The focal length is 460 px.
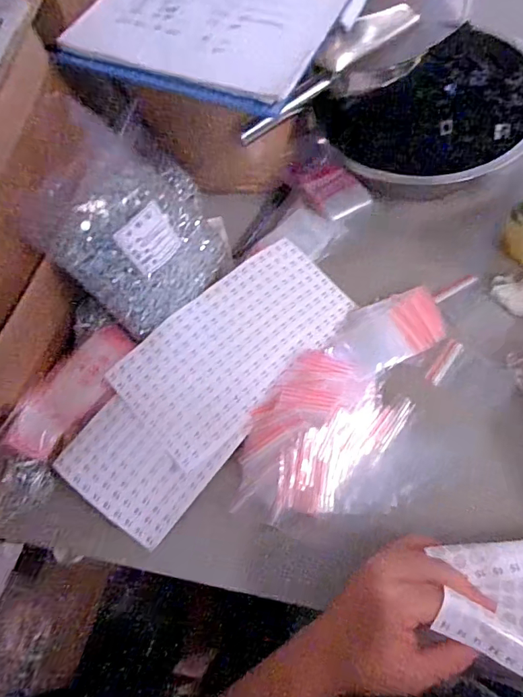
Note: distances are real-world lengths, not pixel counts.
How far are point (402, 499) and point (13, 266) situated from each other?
0.37 meters

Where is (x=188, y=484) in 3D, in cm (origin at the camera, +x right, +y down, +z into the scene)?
(-6.3, 12.0, 40.8)

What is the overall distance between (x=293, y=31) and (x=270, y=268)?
20.9 centimetres

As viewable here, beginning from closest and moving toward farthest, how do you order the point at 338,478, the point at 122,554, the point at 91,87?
the point at 338,478 → the point at 91,87 → the point at 122,554

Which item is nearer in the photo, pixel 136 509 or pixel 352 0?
pixel 136 509

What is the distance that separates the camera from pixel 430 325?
42.8cm

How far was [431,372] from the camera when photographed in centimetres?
41.0

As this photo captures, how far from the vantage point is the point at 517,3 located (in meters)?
0.65

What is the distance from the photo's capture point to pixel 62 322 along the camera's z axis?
450 millimetres

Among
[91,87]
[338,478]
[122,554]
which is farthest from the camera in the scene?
[122,554]

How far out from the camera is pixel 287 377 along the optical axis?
0.42 meters

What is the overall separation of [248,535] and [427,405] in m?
0.20

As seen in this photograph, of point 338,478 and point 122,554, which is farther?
point 122,554

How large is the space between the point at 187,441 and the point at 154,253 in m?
0.17

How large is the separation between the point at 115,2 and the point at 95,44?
0.07 meters

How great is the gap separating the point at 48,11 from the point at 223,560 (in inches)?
18.94

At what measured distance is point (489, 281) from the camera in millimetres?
439

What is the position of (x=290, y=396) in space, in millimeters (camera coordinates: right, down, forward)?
(27, 43, 405)

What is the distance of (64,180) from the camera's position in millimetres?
403

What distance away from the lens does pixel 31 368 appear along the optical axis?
16.95 inches

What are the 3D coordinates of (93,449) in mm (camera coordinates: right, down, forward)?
(-147, 91, 419)

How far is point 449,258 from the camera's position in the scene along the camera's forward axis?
1.488 ft

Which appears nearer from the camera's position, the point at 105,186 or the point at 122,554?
the point at 105,186
